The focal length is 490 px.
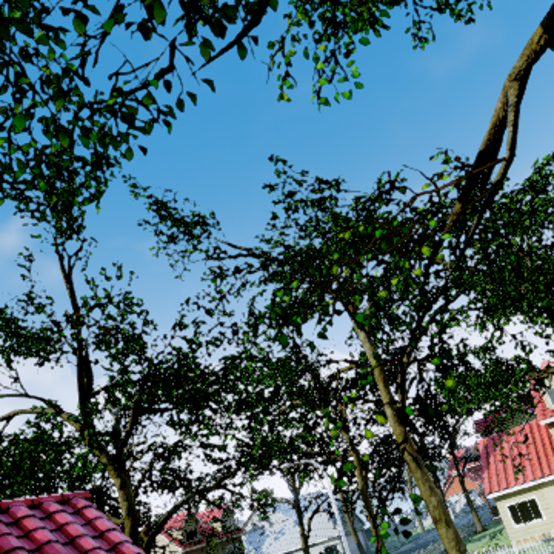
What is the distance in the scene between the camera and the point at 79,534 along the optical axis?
8652mm

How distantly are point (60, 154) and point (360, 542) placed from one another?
2106 inches

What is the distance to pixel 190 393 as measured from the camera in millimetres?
14272

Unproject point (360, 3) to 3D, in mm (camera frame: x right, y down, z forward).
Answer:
(2319, -7204, 13404)

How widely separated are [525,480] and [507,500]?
184 cm

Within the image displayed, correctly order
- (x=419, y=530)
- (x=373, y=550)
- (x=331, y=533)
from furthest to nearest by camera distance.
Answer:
(x=419, y=530) → (x=373, y=550) → (x=331, y=533)

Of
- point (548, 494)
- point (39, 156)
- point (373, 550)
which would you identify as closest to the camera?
point (39, 156)

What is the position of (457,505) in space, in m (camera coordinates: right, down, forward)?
(29.47, 37.15, 74.88)

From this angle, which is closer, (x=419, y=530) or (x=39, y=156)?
(x=39, y=156)

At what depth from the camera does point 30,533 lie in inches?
331

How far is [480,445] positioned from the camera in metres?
32.5

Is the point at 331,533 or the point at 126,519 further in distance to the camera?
the point at 331,533

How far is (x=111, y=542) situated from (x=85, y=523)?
745 millimetres

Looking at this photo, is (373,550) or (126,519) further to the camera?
(373,550)

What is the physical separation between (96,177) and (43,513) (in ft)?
24.2

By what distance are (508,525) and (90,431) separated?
28.3 meters

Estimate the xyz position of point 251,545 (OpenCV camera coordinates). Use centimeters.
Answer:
(-299, 3472, 6191)

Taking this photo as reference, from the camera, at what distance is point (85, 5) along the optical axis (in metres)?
3.07

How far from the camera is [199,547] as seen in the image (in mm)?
44868

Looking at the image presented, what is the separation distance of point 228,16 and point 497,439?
3509cm

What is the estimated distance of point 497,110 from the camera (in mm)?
4215

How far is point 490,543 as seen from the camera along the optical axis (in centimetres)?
3312

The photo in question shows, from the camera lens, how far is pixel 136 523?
12770 mm
